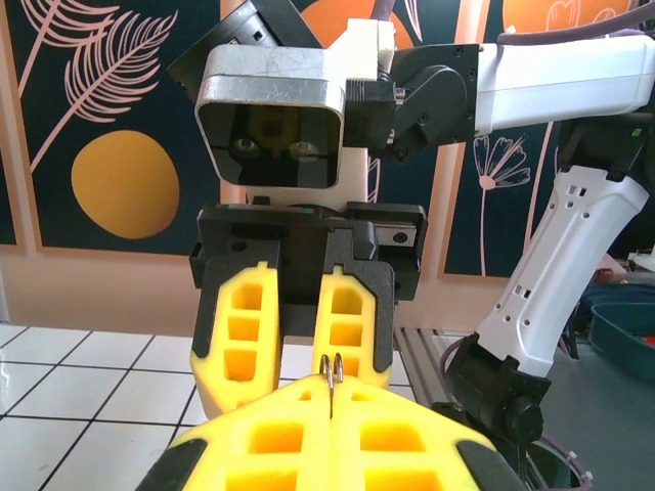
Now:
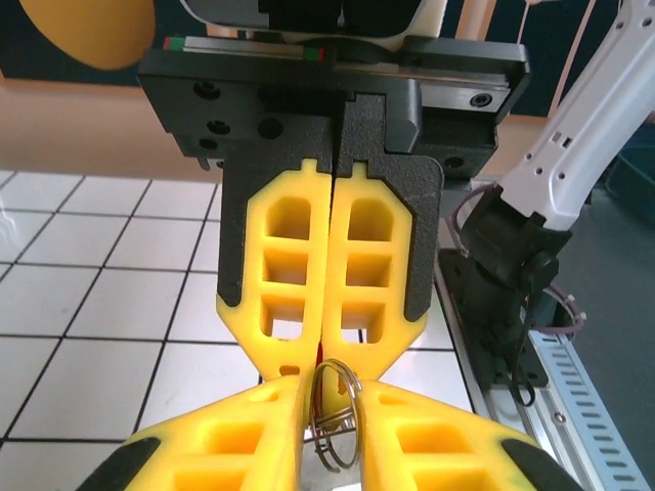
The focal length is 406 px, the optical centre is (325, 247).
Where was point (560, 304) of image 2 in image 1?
[564, 464]
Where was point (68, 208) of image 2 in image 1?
[69, 361]
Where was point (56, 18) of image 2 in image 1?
[99, 200]
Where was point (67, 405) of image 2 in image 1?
out of view
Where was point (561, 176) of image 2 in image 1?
[526, 322]
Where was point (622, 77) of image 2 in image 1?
[558, 241]
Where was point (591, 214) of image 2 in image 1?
[580, 369]
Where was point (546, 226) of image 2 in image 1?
[520, 369]
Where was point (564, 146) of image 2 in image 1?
[525, 297]
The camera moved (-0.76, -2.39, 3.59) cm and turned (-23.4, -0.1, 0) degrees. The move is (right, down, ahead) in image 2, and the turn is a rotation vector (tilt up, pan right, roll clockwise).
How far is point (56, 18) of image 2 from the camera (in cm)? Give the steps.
In image 1: (99, 200)
Lens distortion: small
Without the rotation = (99, 200) rotated by (23.4, 0.1, 0) degrees = (67, 13)
Disparity in x = 67 - 56 = 11 px
Pixels from centre = 67 - 325 = -258 px
Depth = (focal length * move right - pixels from centre * move ahead) / disparity = (406 * (-0.76) - (-258) * 3.59) / 11 = (-308.56 - (-926.22)) / 11 = 617.66 / 11 = 56.2 cm
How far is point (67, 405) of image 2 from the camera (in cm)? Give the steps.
In image 1: out of view, so can't triangulate
Depth by eye ≈ 34.8 cm
